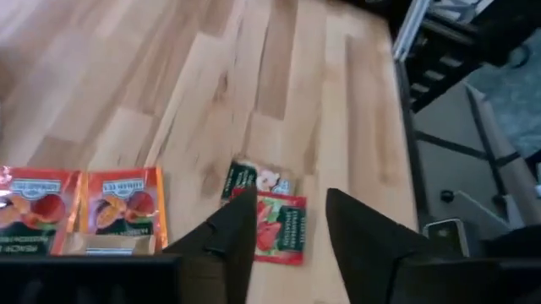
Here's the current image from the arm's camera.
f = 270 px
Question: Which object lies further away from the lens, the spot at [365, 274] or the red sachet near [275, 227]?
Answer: the red sachet near [275, 227]

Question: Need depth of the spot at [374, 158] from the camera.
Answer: 35.6 centimetres

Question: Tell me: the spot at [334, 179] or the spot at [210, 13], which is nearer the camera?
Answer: the spot at [334, 179]

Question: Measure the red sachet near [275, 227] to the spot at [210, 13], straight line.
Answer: 30.4 centimetres

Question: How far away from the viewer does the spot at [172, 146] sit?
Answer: 27.6 centimetres

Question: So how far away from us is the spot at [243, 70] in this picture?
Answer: 35.2 centimetres

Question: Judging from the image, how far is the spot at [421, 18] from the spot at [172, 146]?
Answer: 45.5 centimetres

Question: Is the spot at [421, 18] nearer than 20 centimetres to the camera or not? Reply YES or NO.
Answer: NO

